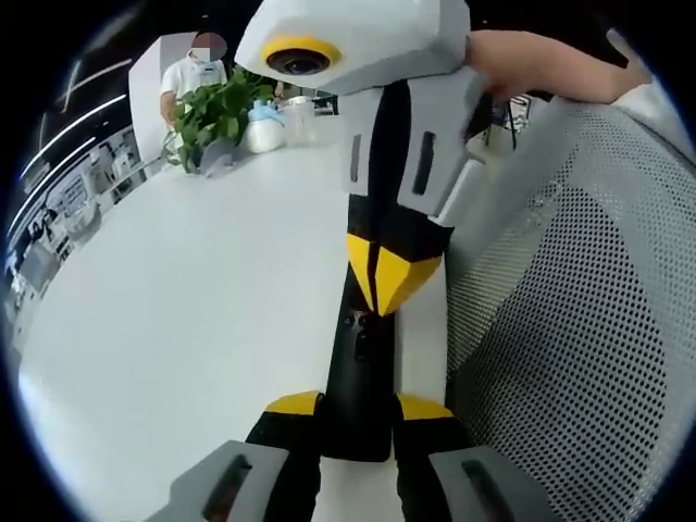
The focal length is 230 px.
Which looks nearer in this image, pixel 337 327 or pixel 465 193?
pixel 465 193

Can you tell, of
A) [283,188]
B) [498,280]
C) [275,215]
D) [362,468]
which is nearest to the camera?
[362,468]

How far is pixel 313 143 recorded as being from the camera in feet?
1.764

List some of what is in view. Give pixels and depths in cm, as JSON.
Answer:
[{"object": "remote", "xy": [359, 370], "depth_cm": 13.6}, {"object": "table", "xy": [196, 315], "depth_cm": 17.0}]

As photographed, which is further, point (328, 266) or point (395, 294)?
point (328, 266)

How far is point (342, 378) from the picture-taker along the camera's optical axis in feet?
0.436

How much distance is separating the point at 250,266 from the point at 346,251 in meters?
0.097

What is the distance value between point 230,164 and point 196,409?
55.2 centimetres

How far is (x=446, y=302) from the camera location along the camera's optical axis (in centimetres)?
18.1

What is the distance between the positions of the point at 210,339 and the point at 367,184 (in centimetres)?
16.7

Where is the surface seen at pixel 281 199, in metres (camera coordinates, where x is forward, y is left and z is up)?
(0.306, 0.112, 0.109)

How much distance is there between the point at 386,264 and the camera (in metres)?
0.118

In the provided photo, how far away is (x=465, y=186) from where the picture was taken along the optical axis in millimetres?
75

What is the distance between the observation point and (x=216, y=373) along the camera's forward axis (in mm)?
136

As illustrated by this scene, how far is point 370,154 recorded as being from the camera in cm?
10.6

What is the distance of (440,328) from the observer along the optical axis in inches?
6.47

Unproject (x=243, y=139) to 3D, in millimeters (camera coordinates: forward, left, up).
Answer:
(492, 319, 372)

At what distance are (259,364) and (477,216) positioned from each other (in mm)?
223
